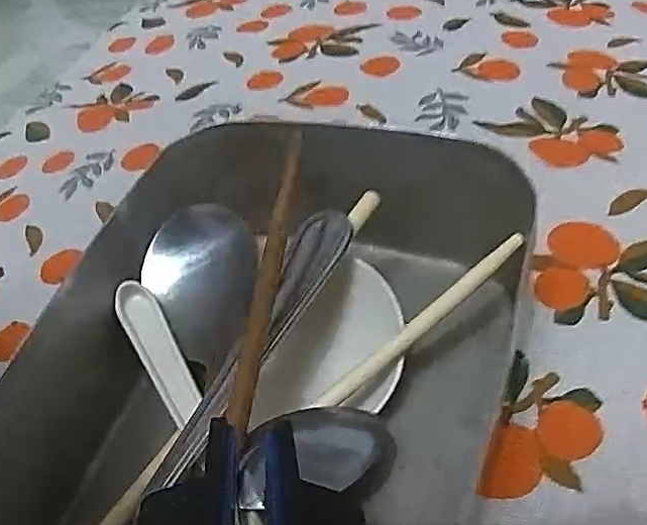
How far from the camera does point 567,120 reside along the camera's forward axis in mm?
265

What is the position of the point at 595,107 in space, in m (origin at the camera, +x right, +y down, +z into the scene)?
(0.130, -0.073, 0.269)

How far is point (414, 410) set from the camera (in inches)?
7.11

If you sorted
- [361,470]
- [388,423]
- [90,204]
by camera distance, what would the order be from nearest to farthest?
[361,470] < [388,423] < [90,204]

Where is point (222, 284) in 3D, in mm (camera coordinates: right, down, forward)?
(-29, 6, 177)

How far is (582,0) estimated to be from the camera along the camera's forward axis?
345mm

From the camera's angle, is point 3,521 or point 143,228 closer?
point 3,521

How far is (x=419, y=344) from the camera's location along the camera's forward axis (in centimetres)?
19.5

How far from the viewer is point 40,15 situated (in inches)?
20.01

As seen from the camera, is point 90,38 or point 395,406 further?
point 90,38

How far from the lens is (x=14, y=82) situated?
0.413 meters

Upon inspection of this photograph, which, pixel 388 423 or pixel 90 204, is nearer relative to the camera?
pixel 388 423

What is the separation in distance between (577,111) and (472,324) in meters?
0.136

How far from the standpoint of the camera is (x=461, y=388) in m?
0.183

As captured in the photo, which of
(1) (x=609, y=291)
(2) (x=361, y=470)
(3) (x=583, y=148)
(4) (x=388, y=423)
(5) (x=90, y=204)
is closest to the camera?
(2) (x=361, y=470)

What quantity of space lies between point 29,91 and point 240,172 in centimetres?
26.7

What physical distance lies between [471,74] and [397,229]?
13.3 cm

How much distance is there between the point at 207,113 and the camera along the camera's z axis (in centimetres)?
30.6

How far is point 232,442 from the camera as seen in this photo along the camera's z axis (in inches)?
4.39

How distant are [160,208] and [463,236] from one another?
3.95 inches

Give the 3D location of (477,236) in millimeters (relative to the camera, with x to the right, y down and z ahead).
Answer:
(50, -9, 198)

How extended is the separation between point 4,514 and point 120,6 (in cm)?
43.1

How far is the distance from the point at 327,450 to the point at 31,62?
1.347 feet
